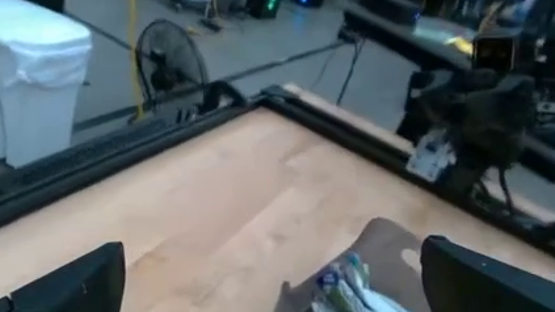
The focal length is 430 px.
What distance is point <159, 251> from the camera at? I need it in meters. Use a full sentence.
The distance between the lens and point <159, 251> is 0.42 meters.
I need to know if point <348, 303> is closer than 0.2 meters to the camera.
no
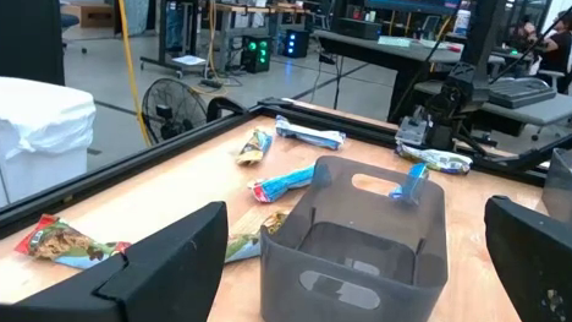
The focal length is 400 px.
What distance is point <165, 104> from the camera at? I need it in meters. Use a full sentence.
The distance between the lens and point <165, 104> is 2.09 meters.
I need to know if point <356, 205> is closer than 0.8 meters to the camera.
yes
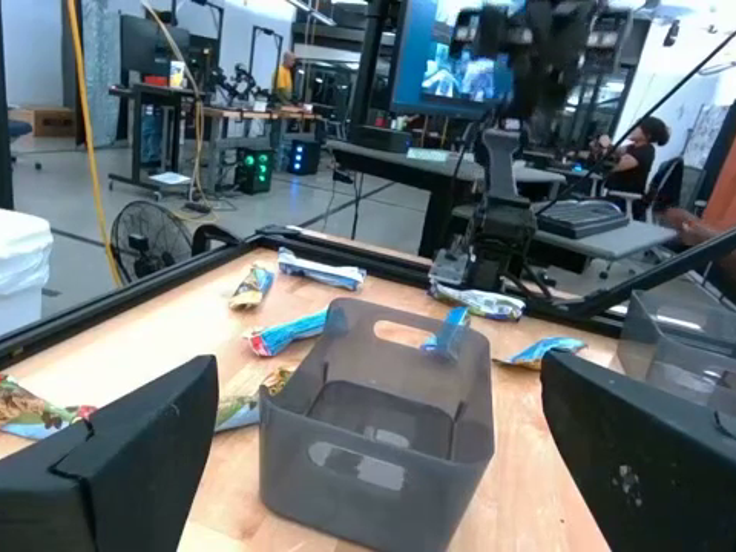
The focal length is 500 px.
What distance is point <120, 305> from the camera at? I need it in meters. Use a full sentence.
The distance between the lens and point <120, 305> is 0.51 meters.
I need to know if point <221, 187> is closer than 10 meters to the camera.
yes
